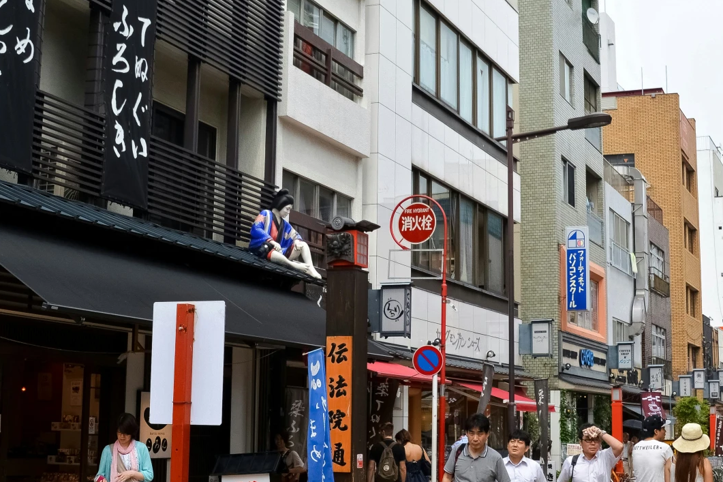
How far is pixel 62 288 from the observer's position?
13.5 m

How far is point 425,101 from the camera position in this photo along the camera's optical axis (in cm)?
2996

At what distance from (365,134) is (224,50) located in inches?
240

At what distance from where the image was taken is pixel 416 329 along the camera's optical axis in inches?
1142

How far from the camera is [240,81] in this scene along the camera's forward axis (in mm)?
21551

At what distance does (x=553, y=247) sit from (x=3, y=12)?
87.4 ft

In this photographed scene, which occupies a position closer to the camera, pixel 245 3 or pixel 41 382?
pixel 41 382

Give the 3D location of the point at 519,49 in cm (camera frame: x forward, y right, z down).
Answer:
(4026, 505, -611)

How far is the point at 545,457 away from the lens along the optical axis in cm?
3510

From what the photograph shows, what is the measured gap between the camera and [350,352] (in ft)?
54.6

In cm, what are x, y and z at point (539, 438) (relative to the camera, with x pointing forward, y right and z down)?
(3454, 480, 531)

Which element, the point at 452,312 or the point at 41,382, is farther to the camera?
the point at 452,312

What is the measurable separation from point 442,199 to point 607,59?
109 ft

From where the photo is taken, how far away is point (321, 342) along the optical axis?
62.9ft

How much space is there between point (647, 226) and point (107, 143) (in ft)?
132

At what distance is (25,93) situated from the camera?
1512cm

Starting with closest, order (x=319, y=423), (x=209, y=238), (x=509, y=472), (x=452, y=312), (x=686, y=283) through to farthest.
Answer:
(x=509, y=472) < (x=319, y=423) < (x=209, y=238) < (x=452, y=312) < (x=686, y=283)

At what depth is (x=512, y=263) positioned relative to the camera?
2532cm

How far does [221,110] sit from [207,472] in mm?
6393

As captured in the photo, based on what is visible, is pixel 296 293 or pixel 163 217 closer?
pixel 163 217

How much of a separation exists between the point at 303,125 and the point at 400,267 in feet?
17.6

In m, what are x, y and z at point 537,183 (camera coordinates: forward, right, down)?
(39.53, 5.49, -1.81)

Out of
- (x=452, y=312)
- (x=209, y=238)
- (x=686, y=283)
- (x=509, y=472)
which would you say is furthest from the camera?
(x=686, y=283)
